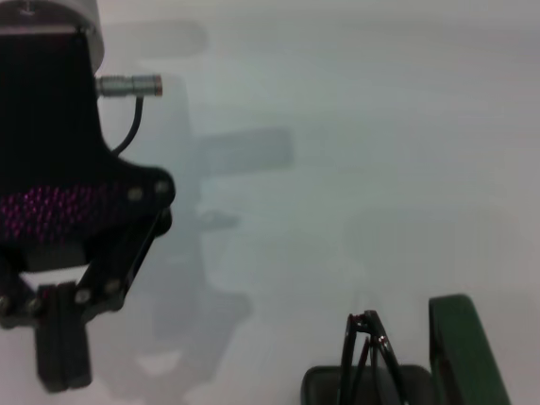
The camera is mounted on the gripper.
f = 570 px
* **direct distance pixel (514,295)–pixel (514,101) (centimeters):** 21.9
* **depth order pixel (16,213) vs pixel (415,134) - farther:** pixel (415,134)
* **pixel (514,295) or pixel (418,124) in front:** pixel (514,295)
